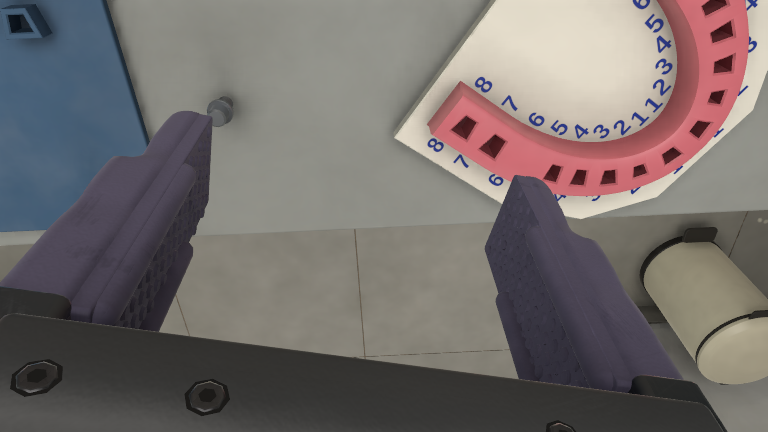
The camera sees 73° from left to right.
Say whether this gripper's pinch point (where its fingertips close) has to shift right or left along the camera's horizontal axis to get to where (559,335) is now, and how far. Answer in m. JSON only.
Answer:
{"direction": "right", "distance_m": 0.044}

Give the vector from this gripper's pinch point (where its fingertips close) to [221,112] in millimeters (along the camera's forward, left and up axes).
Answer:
(200, 103, 62)

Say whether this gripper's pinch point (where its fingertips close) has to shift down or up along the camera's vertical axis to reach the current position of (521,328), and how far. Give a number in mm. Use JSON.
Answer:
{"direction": "down", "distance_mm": 36}

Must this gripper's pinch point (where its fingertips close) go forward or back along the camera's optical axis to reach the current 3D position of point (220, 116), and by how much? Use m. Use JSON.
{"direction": "forward", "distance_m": 0.201}

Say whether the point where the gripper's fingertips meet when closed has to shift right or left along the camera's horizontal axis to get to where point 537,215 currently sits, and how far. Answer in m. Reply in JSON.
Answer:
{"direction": "right", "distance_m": 0.046}

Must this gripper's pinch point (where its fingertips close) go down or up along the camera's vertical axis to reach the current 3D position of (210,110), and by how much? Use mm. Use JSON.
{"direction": "up", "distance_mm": 63}

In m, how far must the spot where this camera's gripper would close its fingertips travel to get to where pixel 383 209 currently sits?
0.284

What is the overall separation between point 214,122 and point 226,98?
0.091 ft

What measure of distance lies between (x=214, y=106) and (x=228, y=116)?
1.1 cm

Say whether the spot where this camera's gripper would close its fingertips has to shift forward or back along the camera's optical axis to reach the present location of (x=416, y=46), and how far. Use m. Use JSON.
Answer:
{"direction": "forward", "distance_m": 0.211}

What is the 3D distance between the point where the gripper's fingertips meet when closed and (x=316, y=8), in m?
0.238

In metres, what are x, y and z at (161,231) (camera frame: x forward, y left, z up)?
(0.098, 0.042, -0.003)

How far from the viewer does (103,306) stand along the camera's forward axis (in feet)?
0.260

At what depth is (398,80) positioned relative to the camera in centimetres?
37.7

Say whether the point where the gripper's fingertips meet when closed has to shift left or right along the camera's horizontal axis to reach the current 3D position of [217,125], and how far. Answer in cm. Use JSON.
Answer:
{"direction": "left", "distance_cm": 10.7}

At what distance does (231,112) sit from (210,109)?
1.5 cm

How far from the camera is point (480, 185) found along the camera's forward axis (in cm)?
41.3

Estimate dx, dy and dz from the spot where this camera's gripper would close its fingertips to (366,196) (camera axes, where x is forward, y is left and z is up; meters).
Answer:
(0.276, 0.008, 0.008)

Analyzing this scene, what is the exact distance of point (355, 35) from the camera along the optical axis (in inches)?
14.12

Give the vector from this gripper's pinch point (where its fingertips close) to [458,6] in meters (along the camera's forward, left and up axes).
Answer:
(0.197, -0.057, 0.133)
